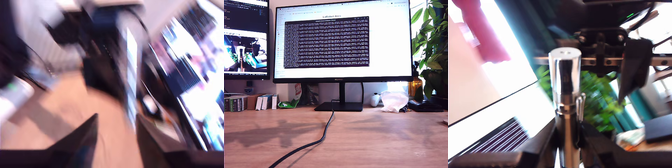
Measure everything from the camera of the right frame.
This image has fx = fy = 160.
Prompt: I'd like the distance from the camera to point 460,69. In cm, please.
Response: 51.7 centimeters

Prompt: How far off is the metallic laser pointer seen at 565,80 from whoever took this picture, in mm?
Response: 84 millimeters

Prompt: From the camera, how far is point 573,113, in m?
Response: 0.095 meters

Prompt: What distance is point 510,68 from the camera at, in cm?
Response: 64.8 centimeters

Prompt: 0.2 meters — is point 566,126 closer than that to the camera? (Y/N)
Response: Y

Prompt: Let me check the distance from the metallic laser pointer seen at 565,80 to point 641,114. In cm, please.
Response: 236.2 centimeters

